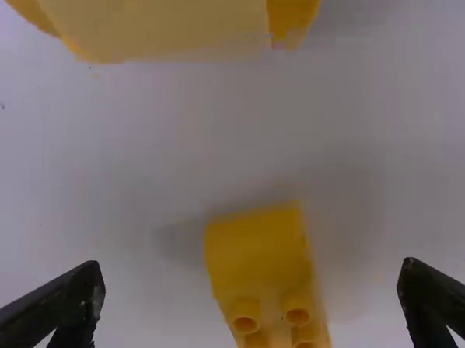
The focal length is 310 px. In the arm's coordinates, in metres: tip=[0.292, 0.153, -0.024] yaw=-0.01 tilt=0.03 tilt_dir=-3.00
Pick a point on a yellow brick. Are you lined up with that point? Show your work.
Yellow brick: at (260, 259)
Spot straight below the gripper: (252, 276)
Error right in the picture ≈ 0.002 m
Error up in the picture ≈ 0.011 m
Picture right, in the arm's axes = (cos(yaw), sin(yaw)) = (cos(-0.01), sin(-0.01)) = (1.000, -0.010)
Picture up, in the arm's axes = (-sin(yaw), cos(yaw)) = (0.010, 1.000)
Move = error right * picture right + error up * picture up = 0.002 * (1.000, -0.010) + 0.011 * (0.010, 1.000) = (0.002, 0.011) m
New position = tip + move = (0.292, 0.153) + (0.002, 0.011) = (0.294, 0.164) m
Length of the move = sqrt(0.002^2 + 0.011^2) = 0.011 m
Lined up (within 0.02 m)? 0.011 < 0.02, so yes
